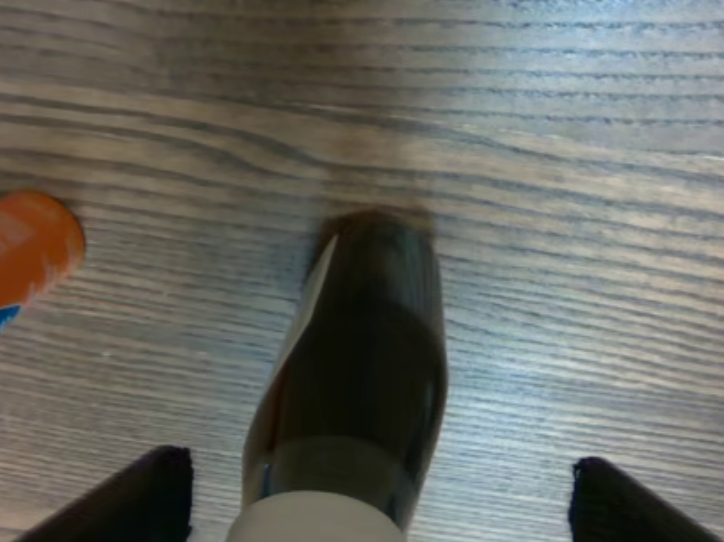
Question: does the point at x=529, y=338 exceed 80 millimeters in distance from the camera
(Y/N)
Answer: Y

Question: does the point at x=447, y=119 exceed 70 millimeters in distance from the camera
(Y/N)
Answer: Y

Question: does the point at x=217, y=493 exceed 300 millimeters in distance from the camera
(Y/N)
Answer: N

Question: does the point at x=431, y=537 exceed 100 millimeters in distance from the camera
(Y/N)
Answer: Y

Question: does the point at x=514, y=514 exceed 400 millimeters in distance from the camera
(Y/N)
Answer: N

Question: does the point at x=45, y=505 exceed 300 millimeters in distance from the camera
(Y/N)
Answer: N

